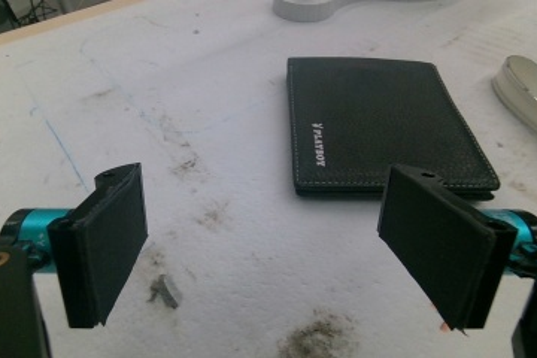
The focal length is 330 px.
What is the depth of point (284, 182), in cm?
17.8
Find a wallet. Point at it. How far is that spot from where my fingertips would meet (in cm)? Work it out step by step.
Where the fingertips would meet: pixel (262, 200), depth: about 11.4 cm
Wallet: pixel (375, 115), depth: about 18.9 cm
Ahead = object depth - fingertip depth = 18.9 - 11.4 = 7.5 cm
Right of the fingertips: about 7.3 cm
Down from the fingertips: about -4.5 cm
Straight-line distance = sqrt(ahead^2 + right^2 + down^2) = sqrt(7.5^2 + 7.3^2 + (-4.5)^2) = 11.4 cm
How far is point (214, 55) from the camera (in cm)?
26.3
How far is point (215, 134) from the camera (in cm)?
20.3
